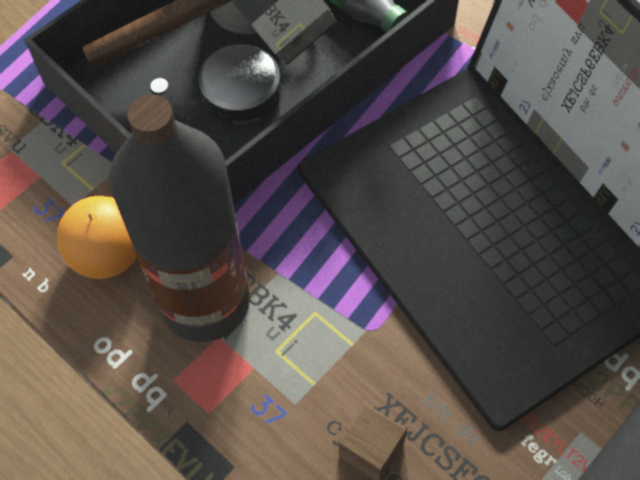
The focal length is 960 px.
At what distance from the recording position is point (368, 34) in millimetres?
1069

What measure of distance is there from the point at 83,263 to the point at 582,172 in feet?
1.61

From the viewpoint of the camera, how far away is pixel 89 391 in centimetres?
177.5

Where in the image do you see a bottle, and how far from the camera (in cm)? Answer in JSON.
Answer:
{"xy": [181, 222], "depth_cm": 70.0}

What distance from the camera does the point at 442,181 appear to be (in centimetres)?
96.8

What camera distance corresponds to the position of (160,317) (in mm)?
917

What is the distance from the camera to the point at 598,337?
0.89m

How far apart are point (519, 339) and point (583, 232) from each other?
13.4 centimetres

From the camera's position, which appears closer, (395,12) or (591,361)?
(591,361)

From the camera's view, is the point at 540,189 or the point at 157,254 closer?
the point at 157,254

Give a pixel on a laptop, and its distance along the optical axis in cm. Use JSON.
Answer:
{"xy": [508, 202], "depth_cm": 95.6}

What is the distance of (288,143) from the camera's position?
0.97 meters

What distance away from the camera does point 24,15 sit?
7.196 feet

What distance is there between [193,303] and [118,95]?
31.6cm

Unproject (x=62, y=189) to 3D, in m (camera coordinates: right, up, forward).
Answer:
(-0.265, 0.052, 0.985)

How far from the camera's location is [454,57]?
105.6 centimetres

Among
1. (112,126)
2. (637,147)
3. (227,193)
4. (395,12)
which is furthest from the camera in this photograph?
(395,12)

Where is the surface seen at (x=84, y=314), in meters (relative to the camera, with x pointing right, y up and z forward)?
(-0.226, -0.072, 0.920)

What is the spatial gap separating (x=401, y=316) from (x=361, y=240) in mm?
85
